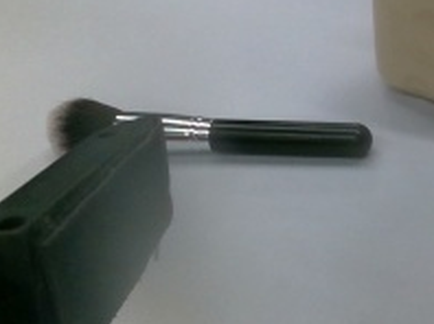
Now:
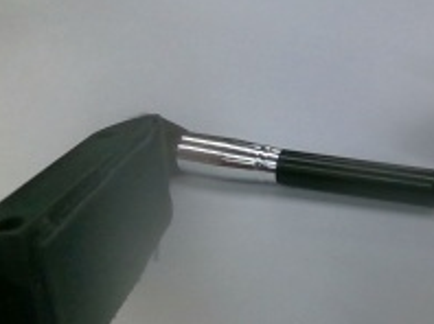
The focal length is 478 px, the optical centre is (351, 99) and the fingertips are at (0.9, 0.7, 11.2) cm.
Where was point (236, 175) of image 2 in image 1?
[172, 147]
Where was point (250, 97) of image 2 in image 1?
[188, 77]
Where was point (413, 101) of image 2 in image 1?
[342, 68]
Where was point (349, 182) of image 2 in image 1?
[279, 143]
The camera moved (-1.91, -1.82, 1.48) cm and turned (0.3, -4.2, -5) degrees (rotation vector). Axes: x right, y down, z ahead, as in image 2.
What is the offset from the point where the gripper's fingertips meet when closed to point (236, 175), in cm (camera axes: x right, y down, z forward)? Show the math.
Same point in image 1: (172, 147)
Lens distortion: small
Without the rotation = (172, 147) rotated by (-0.3, 4.2, 5) degrees = (207, 134)
Shift in y = 134 - 175 = -41 px
Pixels from centre = 134 - 99 = 35 px
Depth = (focal length · move down - pixels from centre · move ahead) / shift = (478 · (-1.82) - 35 · 1.48) / (-41) = (-869.96 - 51.8) / (-41) = -921.76 / (-41) = 22.5 cm
Right of the camera = (x - centre x) · depth / focal length = (236 - 351) · 22.5 / 478 = -5.4 cm
Down from the camera = (y - centre y) · depth / focal length = (175 - 99) · 22.5 / 478 = 3.6 cm
Offset = (right, down, depth) - fingertips = (-5.4, 3.6, 22.5) - (0.9, 0.7, 11.2) = (-6.3, 2.9, 11.3) cm
Would closing now pinch that exact spot? no
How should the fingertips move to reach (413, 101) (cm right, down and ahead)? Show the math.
Same point in image 1: (342, 68)
Lens distortion: small
Without the rotation = (342, 68) rotated by (-0.3, 4.2, 5) degrees = (380, 71)
Shift in x = 380 - 413 = -33 px
Pixels from centre = 380 - 351 = 29 px
Depth = (focal length · move right - pixels from centre · move ahead) / shift = (478 · (-1.91) - 29 · 1.48) / (-33) = (-912.98 - 42.92) / (-33) = -955.9 / (-33) = 29.0 cm
Right of the camera = (x - centre x) · depth / focal length = (413 - 351) · 29.0 / 478 = 3.8 cm
Down from the camera = (y - centre y) · depth / focal length = (101 - 99) · 29.0 / 478 = 0.1 cm
Offset = (right, down, depth) - fingertips = (3.8, 0.1, 29.0) - (0.9, 0.7, 11.2) = (2.9, -0.6, 17.8) cm
Would closing now pinch that exact spot? no
